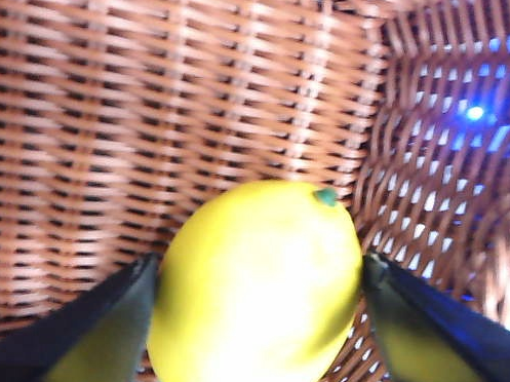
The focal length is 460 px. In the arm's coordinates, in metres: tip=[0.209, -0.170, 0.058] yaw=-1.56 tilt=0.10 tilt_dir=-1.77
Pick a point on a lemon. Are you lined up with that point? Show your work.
Lemon: at (253, 296)
Going straight down, the gripper lands at: (263, 284)
Offset right in the picture ≈ -0.004 m
Offset up in the picture ≈ 0.004 m
Picture right, in the arm's axes = (cos(yaw), sin(yaw)) = (cos(-1.56), sin(-1.56)) = (0.011, -1.000)
Picture up, in the arm's axes = (-sin(yaw), cos(yaw)) = (1.000, 0.011)
Move = offset right × picture right + offset up × picture up = -0.004 × (0.011, -1.000) + 0.004 × (1.000, 0.011) = (0.004, 0.004) m
New position = tip + move = (0.209, -0.170) + (0.004, 0.004) = (0.213, -0.166) m
Distance to move = √(0.004² + 0.004²) = 0.006 m
Lined up (within 0.02 m)? 0.006 < 0.02, so yes
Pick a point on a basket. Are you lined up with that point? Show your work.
Basket: at (79, 101)
Going straight down, the gripper lands at: (263, 284)
Offset right in the picture ≈ -0.052 m
Offset up in the picture ≈ 0.042 m
Picture right, in the arm's axes = (cos(yaw), sin(yaw)) = (cos(-1.56), sin(-1.56)) = (0.011, -1.000)
Picture up, in the arm's axes = (-sin(yaw), cos(yaw)) = (1.000, 0.011)
Move = offset right × picture right + offset up × picture up = -0.052 × (0.011, -1.000) + 0.042 × (1.000, 0.011) = (0.041, 0.052) m
New position = tip + move = (0.209, -0.170) + (0.041, 0.052) = (0.250, -0.118) m
Distance to move = √(0.041² + 0.052²) = 0.066 m
Lined up (within 0.02 m)? 0.066 ≥ 0.02, so no
